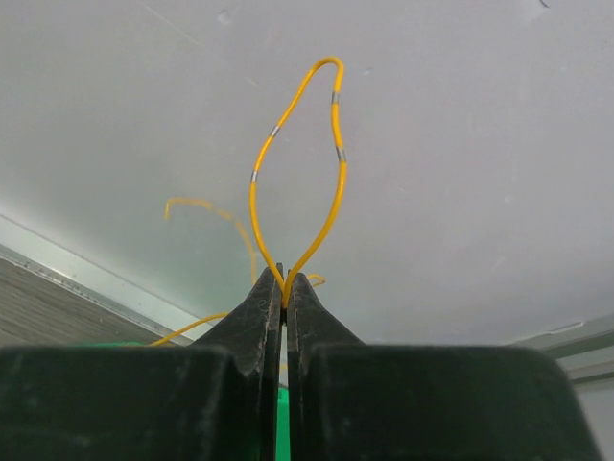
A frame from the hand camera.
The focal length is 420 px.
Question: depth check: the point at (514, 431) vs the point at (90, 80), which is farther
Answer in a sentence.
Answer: Between the point at (514, 431) and the point at (90, 80), the greater distance from the camera belongs to the point at (90, 80).

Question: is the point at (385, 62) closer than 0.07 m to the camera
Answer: nope

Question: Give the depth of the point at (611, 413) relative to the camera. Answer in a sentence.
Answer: The point at (611, 413) sits 0.256 m from the camera.

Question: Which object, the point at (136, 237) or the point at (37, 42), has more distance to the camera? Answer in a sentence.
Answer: Between the point at (37, 42) and the point at (136, 237), the one that lies farther from the camera is the point at (136, 237).

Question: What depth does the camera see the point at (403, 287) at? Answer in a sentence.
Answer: The distance from the camera to the point at (403, 287) is 0.284 m.

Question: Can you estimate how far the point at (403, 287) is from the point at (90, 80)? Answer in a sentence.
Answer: Measured point to point, the point at (90, 80) and the point at (403, 287) are 0.226 m apart.

